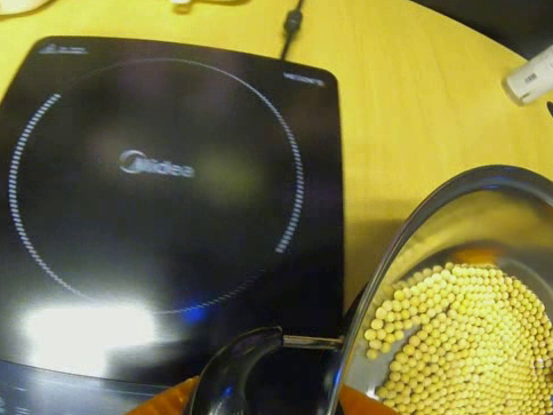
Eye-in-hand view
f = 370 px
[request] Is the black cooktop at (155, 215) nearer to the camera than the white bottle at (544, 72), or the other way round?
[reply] the black cooktop
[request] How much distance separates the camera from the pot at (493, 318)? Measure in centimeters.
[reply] about 20.7 centimeters
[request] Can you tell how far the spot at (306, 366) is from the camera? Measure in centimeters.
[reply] about 19.4 centimeters
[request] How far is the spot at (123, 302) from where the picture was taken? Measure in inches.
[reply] about 7.7 inches
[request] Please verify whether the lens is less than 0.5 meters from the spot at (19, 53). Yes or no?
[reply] yes
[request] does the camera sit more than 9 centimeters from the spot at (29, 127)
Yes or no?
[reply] yes
